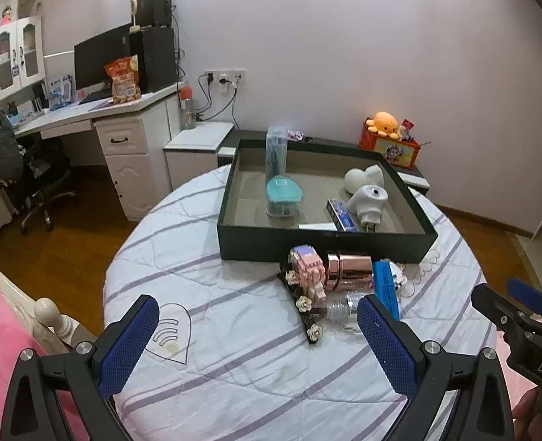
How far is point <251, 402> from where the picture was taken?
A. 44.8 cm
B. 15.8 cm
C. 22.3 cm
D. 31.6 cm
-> B. 15.8 cm
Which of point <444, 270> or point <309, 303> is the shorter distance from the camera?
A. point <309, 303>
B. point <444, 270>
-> A. point <309, 303>
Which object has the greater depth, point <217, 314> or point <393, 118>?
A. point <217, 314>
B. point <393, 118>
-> B. point <393, 118>
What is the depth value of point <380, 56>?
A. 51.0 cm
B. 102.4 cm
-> B. 102.4 cm
